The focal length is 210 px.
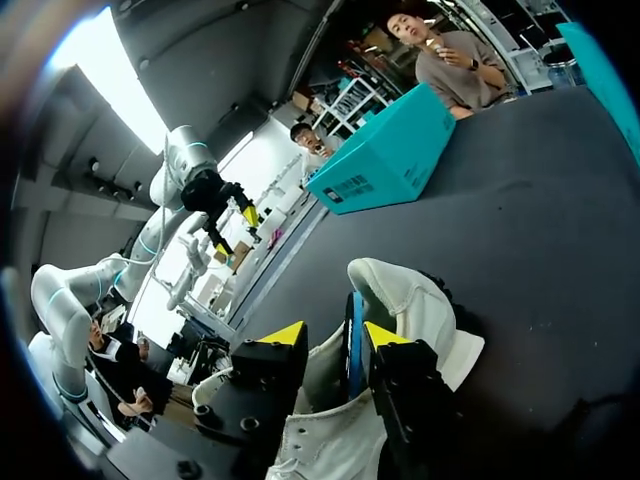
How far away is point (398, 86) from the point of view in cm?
258.1

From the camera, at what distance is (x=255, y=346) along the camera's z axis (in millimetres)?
79

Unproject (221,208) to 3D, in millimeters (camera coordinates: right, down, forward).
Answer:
(-248, -82, 403)

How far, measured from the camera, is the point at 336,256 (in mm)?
479

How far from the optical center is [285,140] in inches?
176.09

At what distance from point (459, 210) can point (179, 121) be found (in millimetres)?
4341

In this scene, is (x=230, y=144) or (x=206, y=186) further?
(x=230, y=144)

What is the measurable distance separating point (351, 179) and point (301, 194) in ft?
6.719

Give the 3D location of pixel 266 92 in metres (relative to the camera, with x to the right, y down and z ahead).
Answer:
(-1.653, -3.668, 3.826)

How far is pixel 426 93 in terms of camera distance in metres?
0.365

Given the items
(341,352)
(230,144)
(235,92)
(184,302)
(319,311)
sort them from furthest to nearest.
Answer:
1. (230,144)
2. (235,92)
3. (184,302)
4. (319,311)
5. (341,352)

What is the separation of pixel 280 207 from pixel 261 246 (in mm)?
589

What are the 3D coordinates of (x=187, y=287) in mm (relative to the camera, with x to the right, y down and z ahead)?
(-1279, 355, 1460)

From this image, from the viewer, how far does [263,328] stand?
1.803 feet

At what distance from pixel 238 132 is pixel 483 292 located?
5.320m

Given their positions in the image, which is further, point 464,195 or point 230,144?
point 230,144

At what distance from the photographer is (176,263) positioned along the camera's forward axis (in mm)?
3771

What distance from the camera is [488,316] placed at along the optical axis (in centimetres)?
14.2

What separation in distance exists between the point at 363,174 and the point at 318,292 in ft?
0.840

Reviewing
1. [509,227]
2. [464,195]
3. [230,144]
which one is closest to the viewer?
[509,227]

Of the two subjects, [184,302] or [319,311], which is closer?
[319,311]

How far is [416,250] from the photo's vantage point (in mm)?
281

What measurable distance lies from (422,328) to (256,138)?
527.5cm
